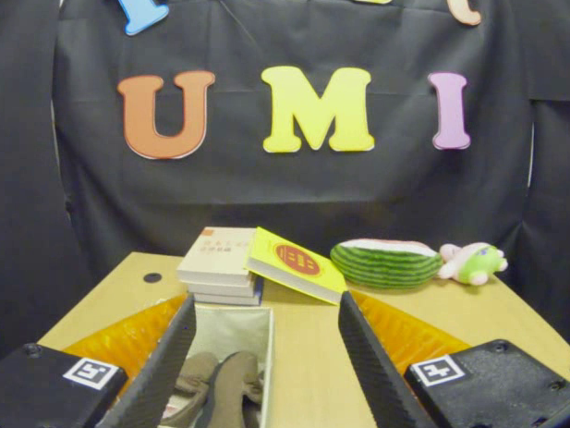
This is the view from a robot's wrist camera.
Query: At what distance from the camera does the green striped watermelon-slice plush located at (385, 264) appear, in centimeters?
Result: 71.3 cm
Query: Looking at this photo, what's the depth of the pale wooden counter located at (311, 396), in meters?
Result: 0.417 m
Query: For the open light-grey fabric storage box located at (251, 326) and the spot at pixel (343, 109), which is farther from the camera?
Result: the spot at pixel (343, 109)
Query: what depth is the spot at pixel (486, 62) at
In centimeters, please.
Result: 80.7 cm
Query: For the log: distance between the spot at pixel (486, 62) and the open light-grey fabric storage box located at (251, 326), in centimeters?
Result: 121.9 cm
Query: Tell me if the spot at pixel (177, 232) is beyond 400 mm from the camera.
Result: yes
